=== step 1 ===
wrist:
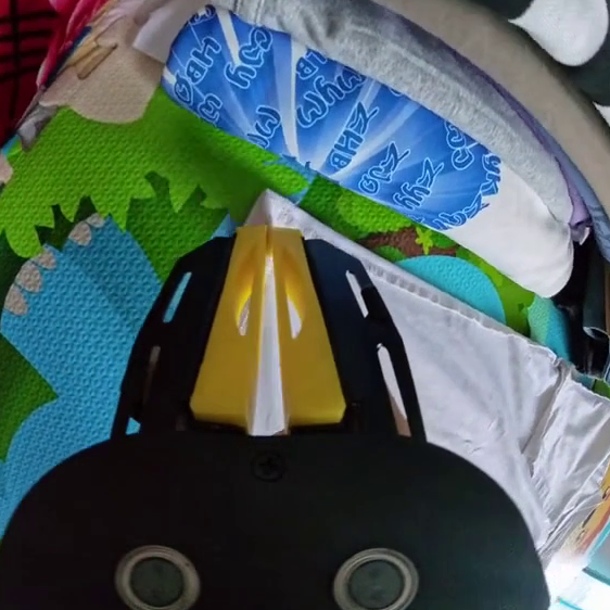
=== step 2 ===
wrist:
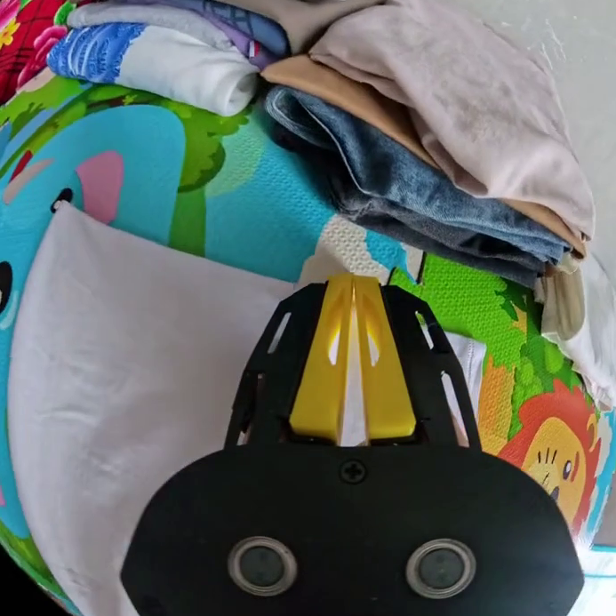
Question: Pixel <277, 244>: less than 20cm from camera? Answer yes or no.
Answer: No.

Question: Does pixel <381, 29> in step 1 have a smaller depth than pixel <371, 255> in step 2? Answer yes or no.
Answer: Yes.

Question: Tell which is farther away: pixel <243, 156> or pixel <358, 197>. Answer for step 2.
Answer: Pixel <243, 156>.

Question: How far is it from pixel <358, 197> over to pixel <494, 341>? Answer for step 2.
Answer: 26.0cm.

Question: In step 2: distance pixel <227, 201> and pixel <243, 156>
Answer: 6.9cm.

